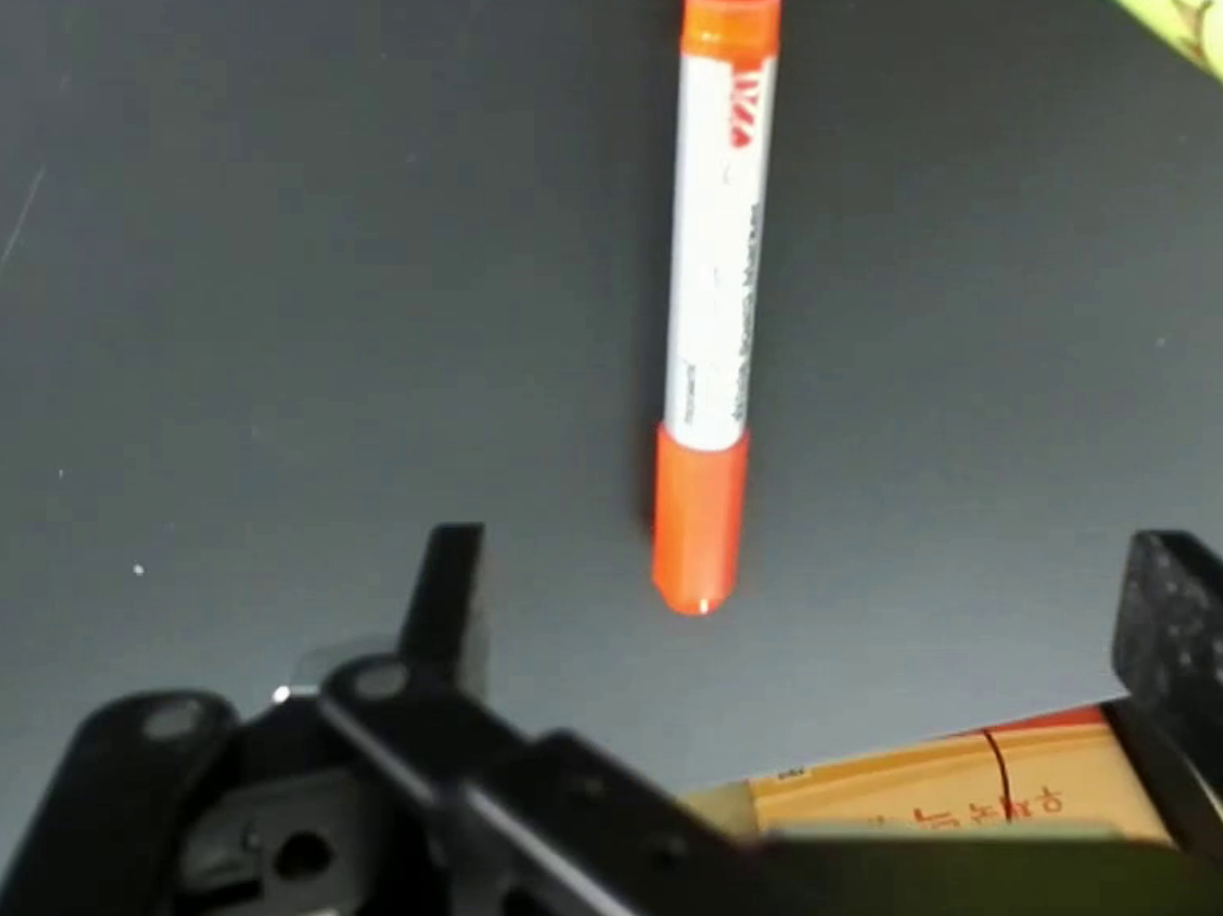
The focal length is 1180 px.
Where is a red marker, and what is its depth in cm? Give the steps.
Position in the image: (719, 257)
Edges: (669, 292), (756, 298)
Apparent size = sqrt((756 - 669)**2 + (298 - 292)**2) = 87 px
Physical size ~ 1.7 cm
Depth = focal length * physical size / apparent size = 1180 * 1.7 / 87 = 23.1 cm
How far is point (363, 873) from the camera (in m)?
0.12
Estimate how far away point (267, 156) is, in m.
0.22
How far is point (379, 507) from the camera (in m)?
0.27
